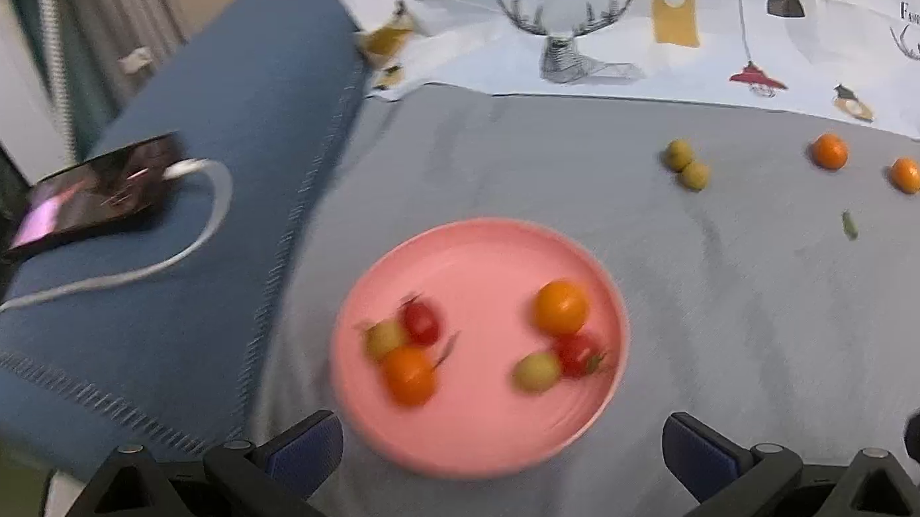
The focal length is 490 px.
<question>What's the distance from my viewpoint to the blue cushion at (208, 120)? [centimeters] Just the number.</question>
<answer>31.1</answer>
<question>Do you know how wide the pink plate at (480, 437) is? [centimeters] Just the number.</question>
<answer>19.8</answer>
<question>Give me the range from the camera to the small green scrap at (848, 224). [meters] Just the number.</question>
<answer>0.383</answer>
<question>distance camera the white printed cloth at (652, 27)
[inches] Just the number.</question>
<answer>22.1</answer>
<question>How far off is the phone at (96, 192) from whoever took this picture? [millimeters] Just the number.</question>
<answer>234</answer>
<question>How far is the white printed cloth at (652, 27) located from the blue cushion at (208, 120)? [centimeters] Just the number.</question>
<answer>53.8</answer>
